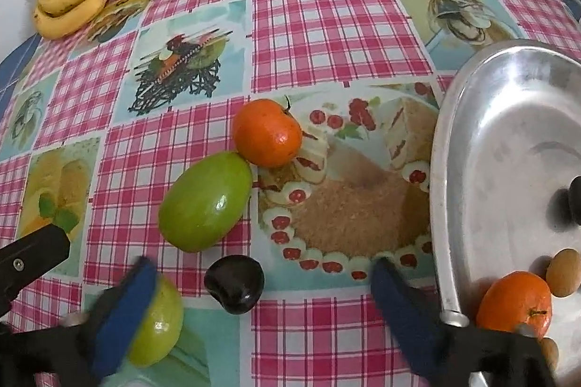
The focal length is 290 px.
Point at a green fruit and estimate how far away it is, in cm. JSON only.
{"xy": [208, 198], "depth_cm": 12.8}
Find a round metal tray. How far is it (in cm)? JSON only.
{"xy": [499, 193], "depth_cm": 11.8}
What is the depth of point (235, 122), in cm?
14.1
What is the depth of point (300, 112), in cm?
16.6
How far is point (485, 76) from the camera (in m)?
0.117
